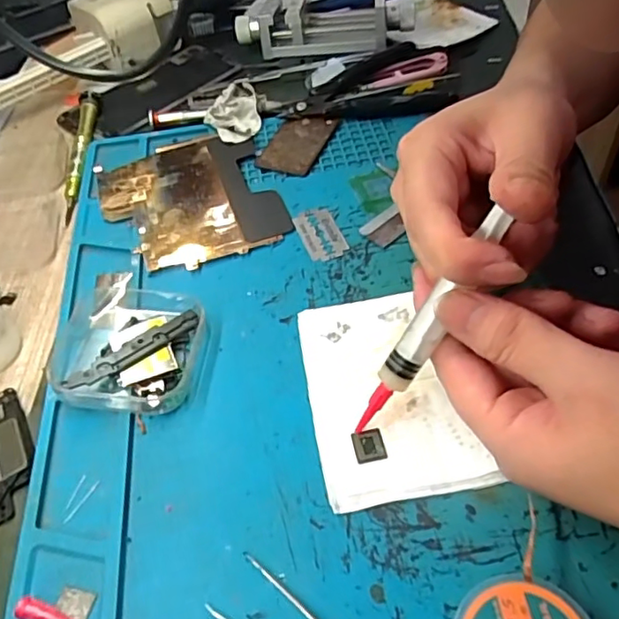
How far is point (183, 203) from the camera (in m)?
0.360
